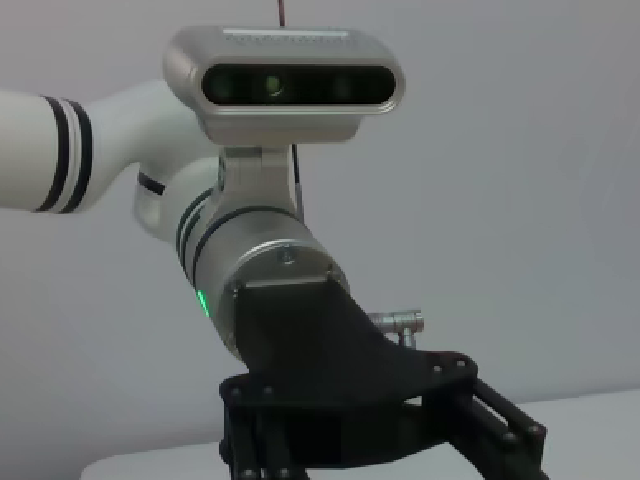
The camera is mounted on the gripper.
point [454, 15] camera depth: 0.81 m
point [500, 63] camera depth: 0.82 m
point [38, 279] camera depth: 0.81 m
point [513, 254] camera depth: 0.86 m
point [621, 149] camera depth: 0.85 m
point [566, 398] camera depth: 0.88 m
